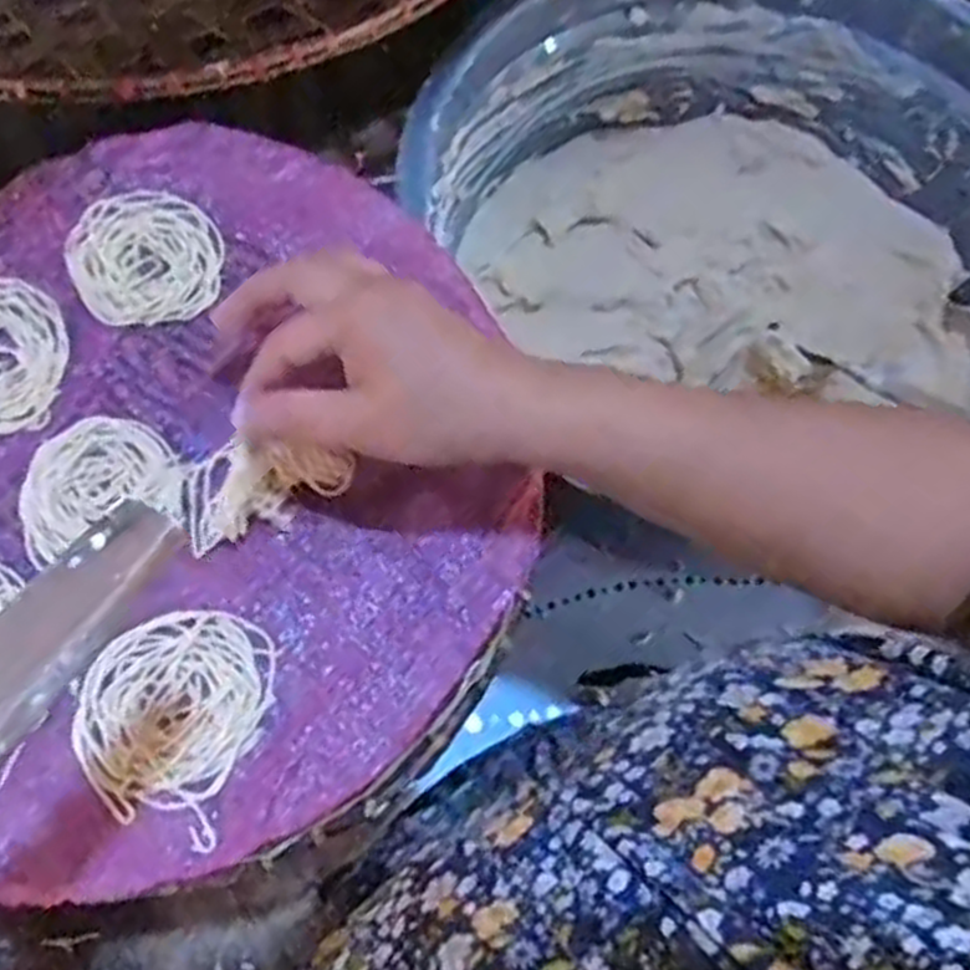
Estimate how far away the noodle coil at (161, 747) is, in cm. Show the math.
Edge pixels: (207, 610), (126, 824)
Real size ≈ 9.5 cm
Apparent size = √((207 - 126)² + (824 - 610)²) = 229 px
Focal length ≈ 990 px
Distance from the camera = focal length · real size / apparent size = 990 · 9.5 / 229 = 41.1 cm
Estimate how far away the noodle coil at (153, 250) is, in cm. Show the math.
Edge pixels: (63, 257), (224, 257)
Real size ≈ 8.0 cm
Apparent size = 224 - 63 = 161 px
Distance from the camera = focal length · real size / apparent size = 990 · 8.0 / 161 = 49.2 cm
